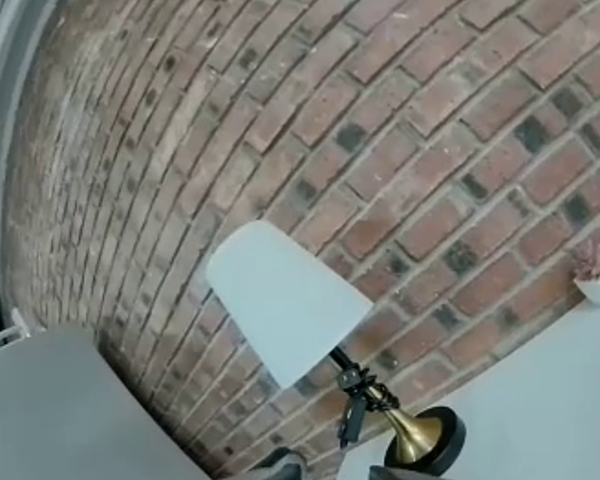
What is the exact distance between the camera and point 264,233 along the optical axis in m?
0.33

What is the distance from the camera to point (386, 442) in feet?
1.24

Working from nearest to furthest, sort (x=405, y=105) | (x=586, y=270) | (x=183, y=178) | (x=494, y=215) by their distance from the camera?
1. (x=586, y=270)
2. (x=494, y=215)
3. (x=405, y=105)
4. (x=183, y=178)

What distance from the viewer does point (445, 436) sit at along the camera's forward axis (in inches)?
10.09

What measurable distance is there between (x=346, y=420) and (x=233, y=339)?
0.32 m

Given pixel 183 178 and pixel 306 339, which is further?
pixel 183 178

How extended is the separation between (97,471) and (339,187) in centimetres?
77.8

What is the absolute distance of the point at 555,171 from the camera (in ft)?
0.99

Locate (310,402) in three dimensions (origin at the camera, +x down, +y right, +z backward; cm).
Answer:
(31.4, 1.5, -47.6)

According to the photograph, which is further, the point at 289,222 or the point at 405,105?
the point at 289,222

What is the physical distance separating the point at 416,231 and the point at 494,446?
11.96 inches

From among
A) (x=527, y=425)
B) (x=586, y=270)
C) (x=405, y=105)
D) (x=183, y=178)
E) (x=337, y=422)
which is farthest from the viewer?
(x=183, y=178)

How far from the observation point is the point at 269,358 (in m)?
0.29

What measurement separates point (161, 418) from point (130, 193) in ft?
2.16

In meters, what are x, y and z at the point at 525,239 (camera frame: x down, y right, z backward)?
(-0.021, 0.310, -0.320)

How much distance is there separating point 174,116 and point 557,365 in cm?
76.2

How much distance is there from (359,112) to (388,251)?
0.693ft

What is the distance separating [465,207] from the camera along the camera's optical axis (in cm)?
35.6

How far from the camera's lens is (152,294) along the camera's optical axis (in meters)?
0.63

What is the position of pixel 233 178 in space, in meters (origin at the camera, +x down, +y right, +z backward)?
(-0.110, -0.117, -0.506)

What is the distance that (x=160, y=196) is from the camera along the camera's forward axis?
58.8cm

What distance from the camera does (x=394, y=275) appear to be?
0.40 meters

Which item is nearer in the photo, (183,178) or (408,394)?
(408,394)
